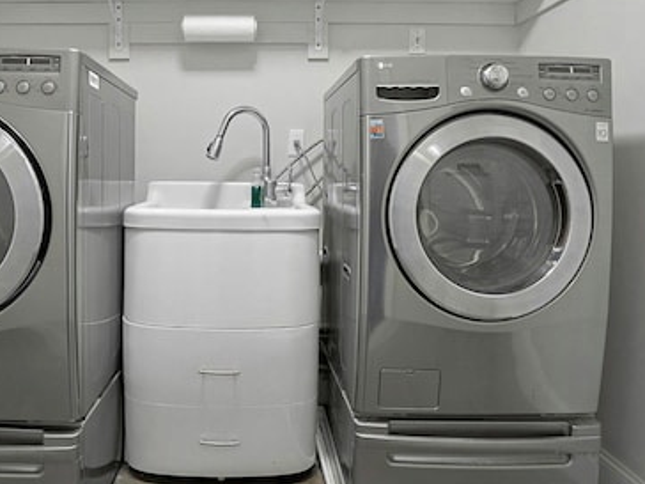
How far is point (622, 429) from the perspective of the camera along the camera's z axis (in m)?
1.65

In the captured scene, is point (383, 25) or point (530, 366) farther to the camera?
point (383, 25)

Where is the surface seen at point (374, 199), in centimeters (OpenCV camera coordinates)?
(12, -11, 128)

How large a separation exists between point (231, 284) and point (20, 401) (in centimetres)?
61

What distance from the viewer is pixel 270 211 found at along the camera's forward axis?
147 centimetres

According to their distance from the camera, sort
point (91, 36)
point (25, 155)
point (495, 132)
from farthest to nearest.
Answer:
point (91, 36) > point (495, 132) > point (25, 155)

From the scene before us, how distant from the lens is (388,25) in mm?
2116

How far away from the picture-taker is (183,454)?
152 cm

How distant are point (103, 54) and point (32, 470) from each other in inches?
61.1

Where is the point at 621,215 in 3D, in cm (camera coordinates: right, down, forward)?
(84, -9, 161)

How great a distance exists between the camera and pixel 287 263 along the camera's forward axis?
1.49 meters

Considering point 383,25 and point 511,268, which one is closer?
point 511,268

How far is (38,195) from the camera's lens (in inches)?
43.3

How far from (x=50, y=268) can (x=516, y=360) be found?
1.16 m

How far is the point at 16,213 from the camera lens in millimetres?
1095

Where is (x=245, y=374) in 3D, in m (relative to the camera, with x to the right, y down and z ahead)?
(-0.23, 0.38, 1.50)

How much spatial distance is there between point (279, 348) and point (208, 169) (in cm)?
89

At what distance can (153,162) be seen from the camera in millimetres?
2024

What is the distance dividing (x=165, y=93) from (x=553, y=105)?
1415mm

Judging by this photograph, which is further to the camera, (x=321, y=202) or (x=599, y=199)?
(x=321, y=202)

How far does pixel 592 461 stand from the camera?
1.45 meters

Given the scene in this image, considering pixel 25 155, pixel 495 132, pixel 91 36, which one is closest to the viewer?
pixel 25 155

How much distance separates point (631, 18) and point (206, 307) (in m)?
1.46
